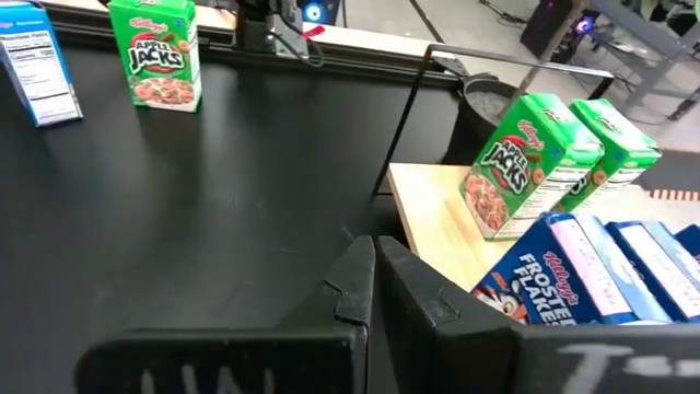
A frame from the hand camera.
Which way should the camera turn, right or left, for the green cereal carton at pixel (543, 149) to leave the frame before whatever is at the centre of the current view does? -> left
Panning which way, right or left, would be a mistake if you want the blue cereal carton at pixel (562, 282) centred in the shot? -> left
